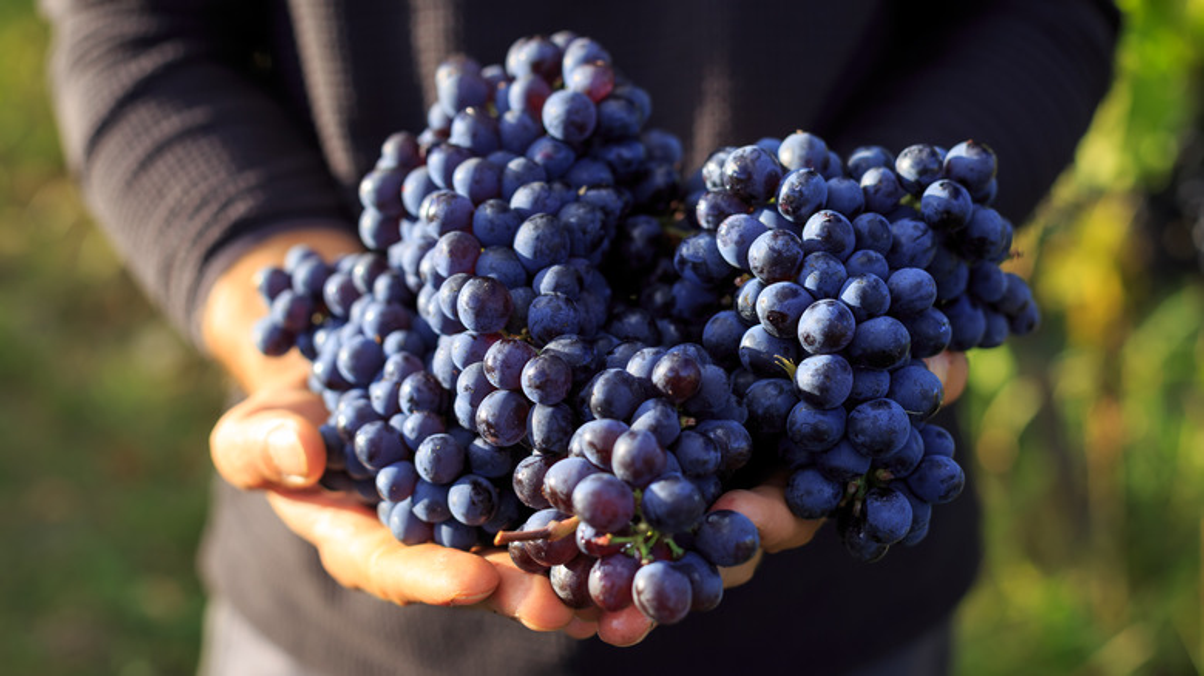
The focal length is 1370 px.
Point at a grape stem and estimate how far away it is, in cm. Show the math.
Location: (539, 533)
Endpoints: (494, 540), (579, 522)
Size in pixels = sqrt((579 - 494)**2 + (540 - 522)**2) = 87 px
Real size ~ 2.6 cm
Depth = focal length * real size / size in pixels = 1370 * 2.6 / 87 = 40.9 cm
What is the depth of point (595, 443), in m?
0.403
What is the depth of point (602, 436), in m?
0.403
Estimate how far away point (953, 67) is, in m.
0.610
